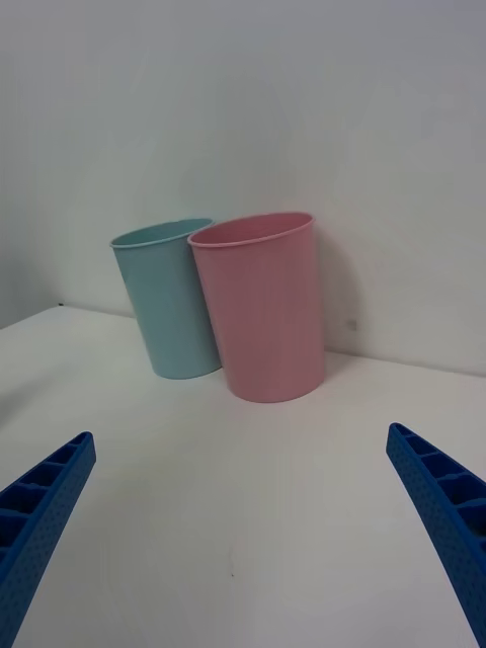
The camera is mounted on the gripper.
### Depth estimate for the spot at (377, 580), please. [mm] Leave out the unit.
300

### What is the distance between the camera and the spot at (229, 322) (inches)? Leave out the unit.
19.7

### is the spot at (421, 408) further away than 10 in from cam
Yes.

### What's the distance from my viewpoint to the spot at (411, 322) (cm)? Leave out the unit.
53.4

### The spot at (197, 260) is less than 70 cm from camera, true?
Yes.

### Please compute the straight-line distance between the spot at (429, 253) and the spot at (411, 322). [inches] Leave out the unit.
3.9

